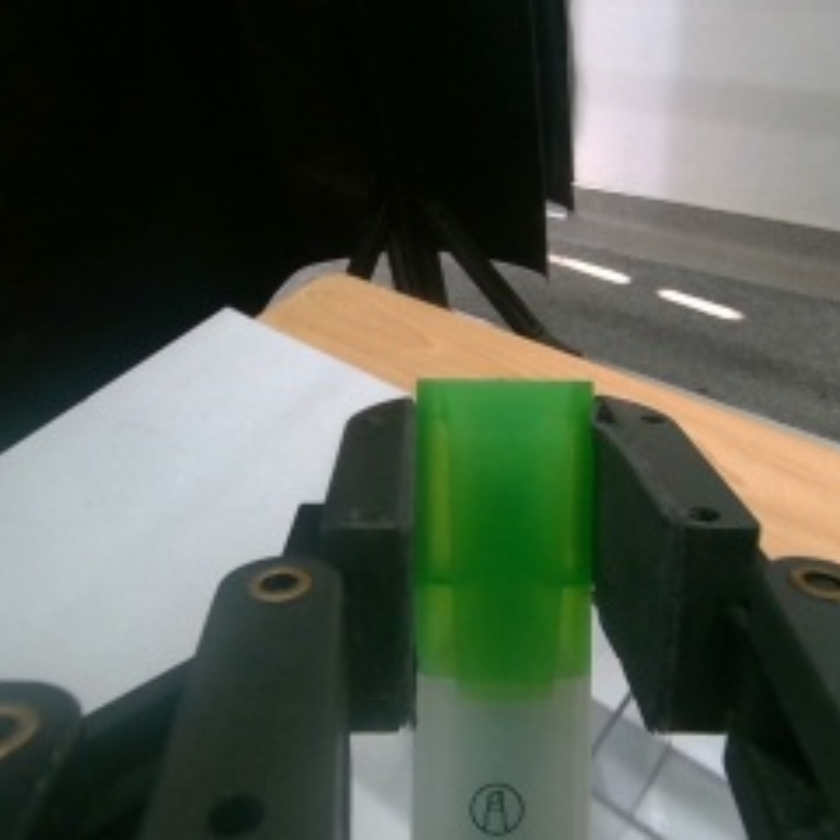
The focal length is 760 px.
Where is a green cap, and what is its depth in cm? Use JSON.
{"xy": [502, 428], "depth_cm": 8.9}
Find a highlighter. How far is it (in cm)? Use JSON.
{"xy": [502, 600], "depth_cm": 8.6}
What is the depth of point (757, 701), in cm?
6.8
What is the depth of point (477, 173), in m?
1.358
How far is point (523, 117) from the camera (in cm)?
122.8
